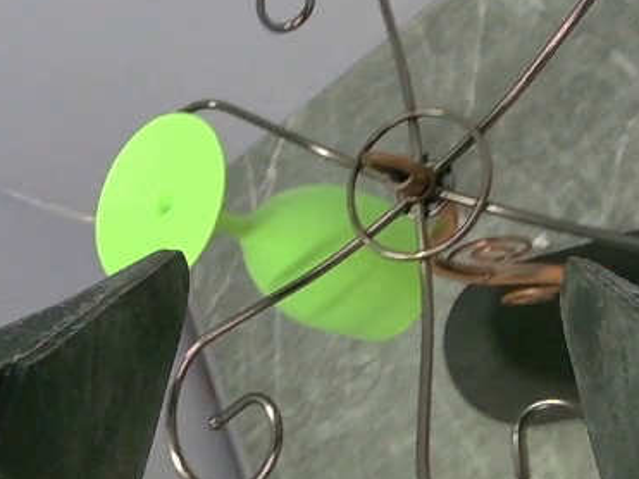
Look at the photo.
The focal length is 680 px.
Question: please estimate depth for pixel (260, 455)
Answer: Its depth is about 625 millimetres.

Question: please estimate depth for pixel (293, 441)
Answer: Its depth is about 608 millimetres.

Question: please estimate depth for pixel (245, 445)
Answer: Its depth is about 641 millimetres.

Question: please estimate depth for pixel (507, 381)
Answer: Its depth is about 500 millimetres.

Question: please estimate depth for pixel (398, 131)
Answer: Its depth is about 632 millimetres.

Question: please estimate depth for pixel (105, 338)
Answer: Its depth is about 110 millimetres.

